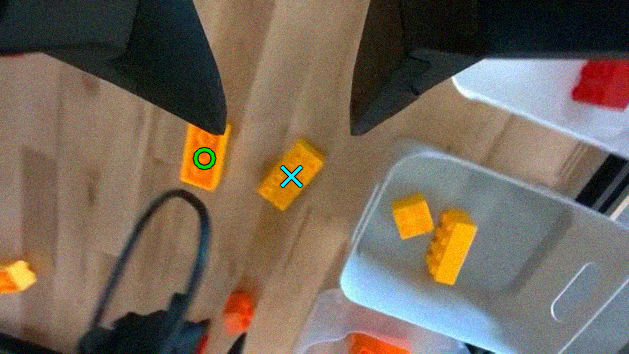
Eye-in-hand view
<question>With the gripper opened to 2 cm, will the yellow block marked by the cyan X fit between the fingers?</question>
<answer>No</answer>
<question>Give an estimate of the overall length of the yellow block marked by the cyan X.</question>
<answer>About 6.6 cm</answer>
